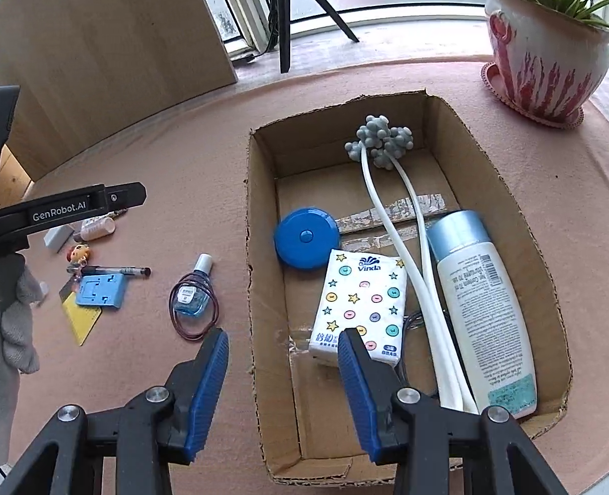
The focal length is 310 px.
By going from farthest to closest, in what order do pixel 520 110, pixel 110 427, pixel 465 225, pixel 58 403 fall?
pixel 520 110
pixel 58 403
pixel 465 225
pixel 110 427

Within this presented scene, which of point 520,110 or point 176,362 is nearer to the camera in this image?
point 176,362

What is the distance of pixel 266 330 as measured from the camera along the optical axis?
176 millimetres

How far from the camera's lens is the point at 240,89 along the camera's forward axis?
418mm

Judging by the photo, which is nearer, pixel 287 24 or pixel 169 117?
pixel 287 24

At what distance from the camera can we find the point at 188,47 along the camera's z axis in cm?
37.8

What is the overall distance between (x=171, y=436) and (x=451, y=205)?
0.798ft

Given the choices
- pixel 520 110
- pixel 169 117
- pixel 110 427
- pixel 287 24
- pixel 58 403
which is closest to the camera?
pixel 110 427

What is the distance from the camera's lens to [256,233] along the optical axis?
0.20m

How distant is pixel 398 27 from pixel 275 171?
16.38 inches

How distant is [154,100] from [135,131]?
63mm

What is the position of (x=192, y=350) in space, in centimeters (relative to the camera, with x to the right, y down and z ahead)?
(-8.9, 8.3, 22.7)

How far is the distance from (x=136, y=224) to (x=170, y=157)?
105 millimetres

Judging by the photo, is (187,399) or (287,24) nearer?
(187,399)

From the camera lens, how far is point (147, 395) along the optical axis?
0.228 ft

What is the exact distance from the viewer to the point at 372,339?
16.7cm

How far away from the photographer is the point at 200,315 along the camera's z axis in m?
0.24

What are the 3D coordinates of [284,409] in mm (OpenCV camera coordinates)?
(-11, 97, 167)

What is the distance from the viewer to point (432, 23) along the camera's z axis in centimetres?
43.3

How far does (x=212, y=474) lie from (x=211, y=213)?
234mm

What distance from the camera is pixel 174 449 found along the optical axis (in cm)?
5.7

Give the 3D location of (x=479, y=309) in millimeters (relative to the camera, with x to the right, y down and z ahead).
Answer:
(105, 36, 161)

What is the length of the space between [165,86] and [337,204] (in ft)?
1.24
